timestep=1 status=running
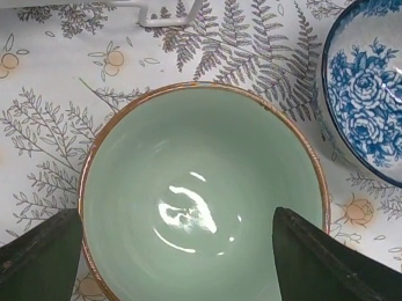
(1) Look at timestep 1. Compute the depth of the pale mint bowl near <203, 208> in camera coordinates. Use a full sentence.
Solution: The camera depth at the pale mint bowl near <203, 208> is 25.0 centimetres.
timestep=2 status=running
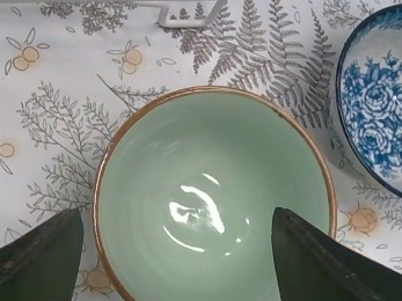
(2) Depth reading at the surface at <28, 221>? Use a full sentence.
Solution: The surface at <28, 221> lies at roughly 24.8 centimetres from the camera.
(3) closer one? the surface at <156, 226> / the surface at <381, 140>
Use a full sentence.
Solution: Between the surface at <156, 226> and the surface at <381, 140>, the one more in the foreground is the surface at <156, 226>.
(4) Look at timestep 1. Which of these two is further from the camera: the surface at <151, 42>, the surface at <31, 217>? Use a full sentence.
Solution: Seen from the camera, of the surface at <151, 42> and the surface at <31, 217> the further one is the surface at <151, 42>.
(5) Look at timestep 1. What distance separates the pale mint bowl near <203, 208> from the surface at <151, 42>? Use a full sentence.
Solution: Between the pale mint bowl near <203, 208> and the surface at <151, 42>, the distance is 10.9 centimetres.
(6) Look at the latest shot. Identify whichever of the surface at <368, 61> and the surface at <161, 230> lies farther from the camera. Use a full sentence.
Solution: Given the surface at <368, 61> and the surface at <161, 230>, the farther one from the lens is the surface at <368, 61>.
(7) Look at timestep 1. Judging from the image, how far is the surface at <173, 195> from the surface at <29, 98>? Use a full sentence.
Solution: The distance separating the surface at <173, 195> and the surface at <29, 98> is roughly 10.0 centimetres.
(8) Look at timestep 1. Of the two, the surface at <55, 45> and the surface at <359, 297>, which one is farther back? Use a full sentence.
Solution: Of the surface at <55, 45> and the surface at <359, 297>, the more remote from the camera is the surface at <55, 45>.
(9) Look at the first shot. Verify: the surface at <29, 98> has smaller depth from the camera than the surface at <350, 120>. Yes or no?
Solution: yes
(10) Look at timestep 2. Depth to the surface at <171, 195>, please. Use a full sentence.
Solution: In camera coordinates, the surface at <171, 195> has a depth of 25.6 centimetres.
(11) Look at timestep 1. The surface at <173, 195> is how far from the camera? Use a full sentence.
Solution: Looking through the camera, the surface at <173, 195> is about 25.0 centimetres away.
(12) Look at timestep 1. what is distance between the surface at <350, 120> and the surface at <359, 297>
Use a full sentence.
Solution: From the surface at <350, 120> to the surface at <359, 297> it is 23.2 centimetres.
